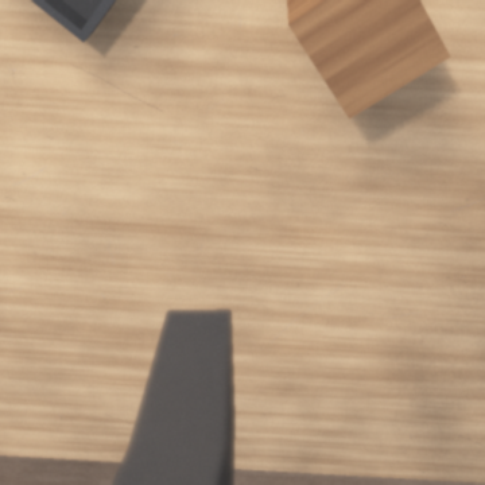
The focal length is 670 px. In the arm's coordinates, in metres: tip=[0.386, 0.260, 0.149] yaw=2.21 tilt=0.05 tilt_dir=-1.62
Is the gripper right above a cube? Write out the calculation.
Cube: pixel (367, 46)
Where the gripper would land: (337, 43)
Offset right in the picture ≈ 0.012 m
Offset up in the picture ≈ -0.001 m
Picture right, in the arm's axes = (cos(yaw), sin(yaw)) = (cos(2.21), sin(2.21)) = (-0.597, 0.803)
Picture up, in the arm's axes = (-sin(yaw), cos(yaw)) = (-0.803, -0.597)
Move = offset right × picture right + offset up × picture up = 0.012 × (-0.597, 0.803) + (-0.001) × (-0.803, -0.597) = (-0.006, 0.010) m
Goal = tip + move = (0.386, 0.260) + (-0.006, 0.010) = (0.380, 0.270) m
Distance to move = √((-0.006)² + 0.010²) = 0.012 m
Lined up (within 0.02 m)? 0.012 < 0.02, so yes
